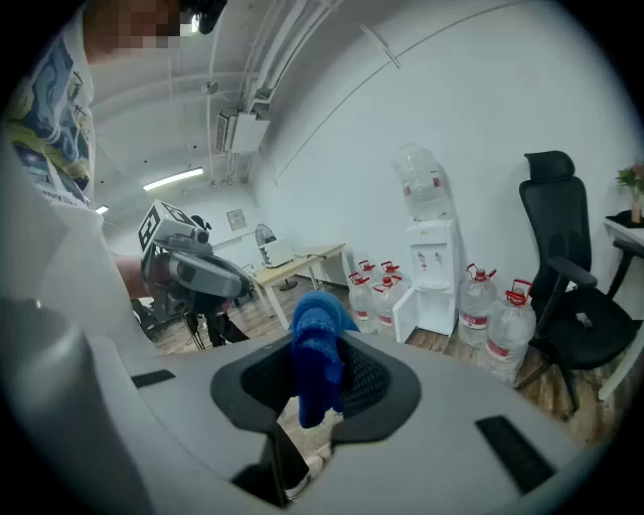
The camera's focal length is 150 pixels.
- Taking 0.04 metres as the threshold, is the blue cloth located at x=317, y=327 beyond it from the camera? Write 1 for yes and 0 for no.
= 1
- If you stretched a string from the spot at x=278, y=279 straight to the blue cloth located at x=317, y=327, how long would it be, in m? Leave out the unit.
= 1.28
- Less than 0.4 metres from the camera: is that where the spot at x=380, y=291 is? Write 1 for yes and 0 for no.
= 0
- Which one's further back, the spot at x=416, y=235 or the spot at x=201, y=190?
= spot at x=201, y=190
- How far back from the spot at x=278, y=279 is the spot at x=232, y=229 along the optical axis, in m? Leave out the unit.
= 2.49
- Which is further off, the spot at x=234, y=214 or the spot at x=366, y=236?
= spot at x=234, y=214
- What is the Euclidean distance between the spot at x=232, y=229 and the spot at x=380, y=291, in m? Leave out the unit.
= 4.08
